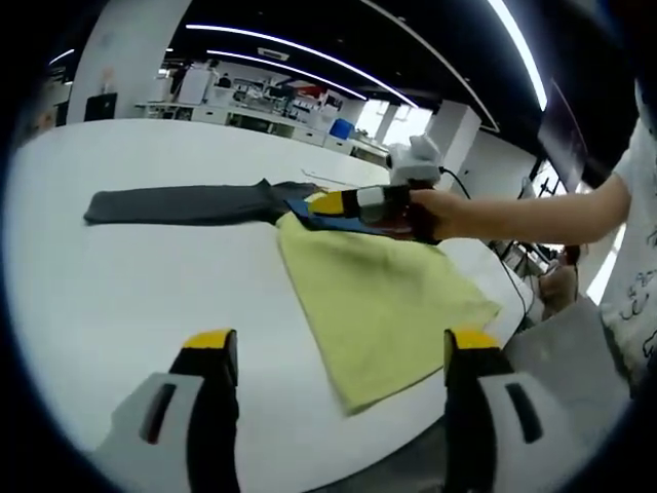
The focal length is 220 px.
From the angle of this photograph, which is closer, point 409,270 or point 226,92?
point 409,270

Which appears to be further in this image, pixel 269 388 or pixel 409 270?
pixel 409 270

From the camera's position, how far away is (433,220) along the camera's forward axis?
292mm

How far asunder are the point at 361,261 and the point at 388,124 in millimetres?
6919

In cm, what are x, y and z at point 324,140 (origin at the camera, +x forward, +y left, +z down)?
(243.2, 16.8, -121.8)

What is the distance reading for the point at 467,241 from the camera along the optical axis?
683 millimetres

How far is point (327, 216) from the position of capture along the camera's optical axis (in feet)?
1.003

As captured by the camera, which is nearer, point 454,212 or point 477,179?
point 454,212

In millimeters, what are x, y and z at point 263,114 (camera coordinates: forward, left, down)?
(2222, 928, -1548)

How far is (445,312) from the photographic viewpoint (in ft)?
0.893

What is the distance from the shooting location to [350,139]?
301.7cm

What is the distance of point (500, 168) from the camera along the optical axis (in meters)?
3.947

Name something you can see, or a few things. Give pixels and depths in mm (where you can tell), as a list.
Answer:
- garment (380, 297): 253 mm
- white table (124, 288)

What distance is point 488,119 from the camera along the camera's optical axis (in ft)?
11.674

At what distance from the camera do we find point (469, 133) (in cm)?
383.2

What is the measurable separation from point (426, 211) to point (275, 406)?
292 millimetres

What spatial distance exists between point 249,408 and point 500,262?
2.942ft

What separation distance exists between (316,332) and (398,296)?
0.132 meters
